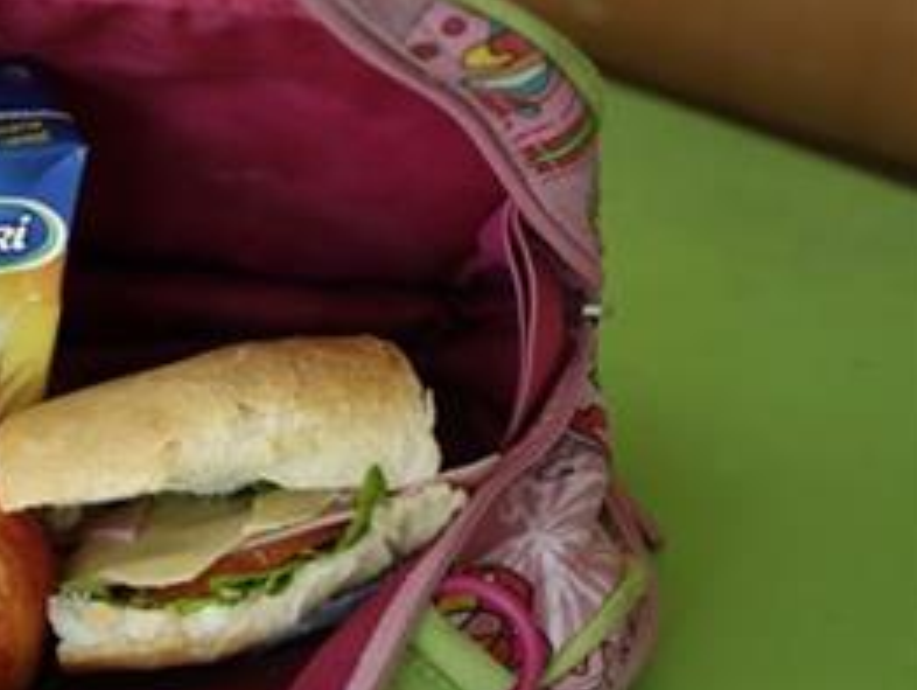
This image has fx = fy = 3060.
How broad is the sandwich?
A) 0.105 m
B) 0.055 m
A)

